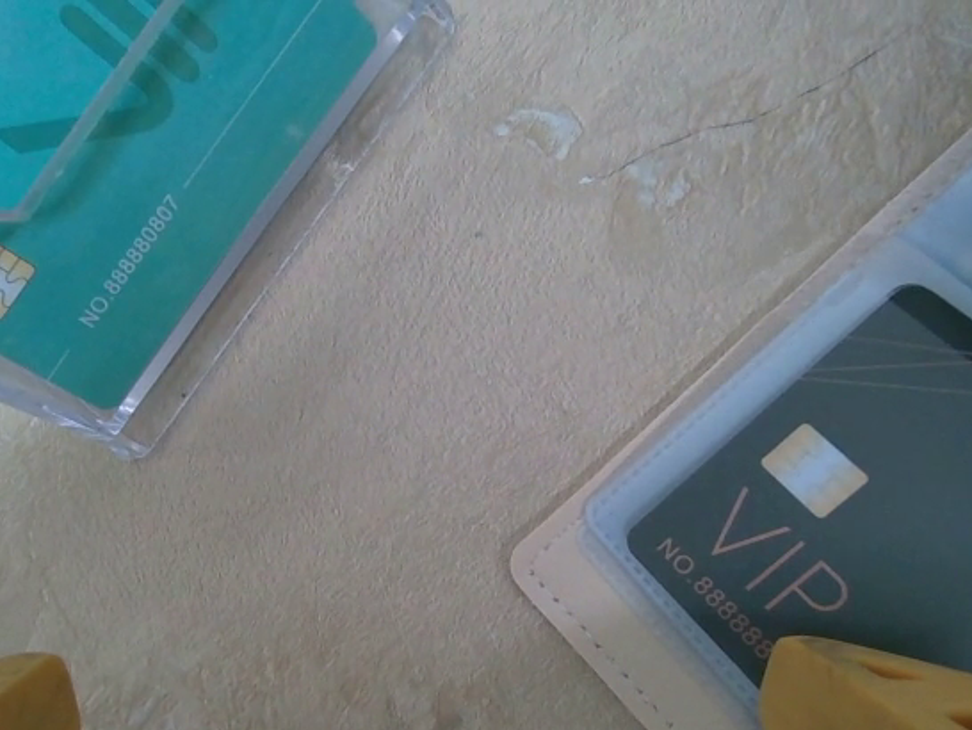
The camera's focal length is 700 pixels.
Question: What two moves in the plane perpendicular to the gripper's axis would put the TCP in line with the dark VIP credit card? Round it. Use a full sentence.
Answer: Move 0.06 m to the right and 0.02 m up to align with the dark VIP credit card.

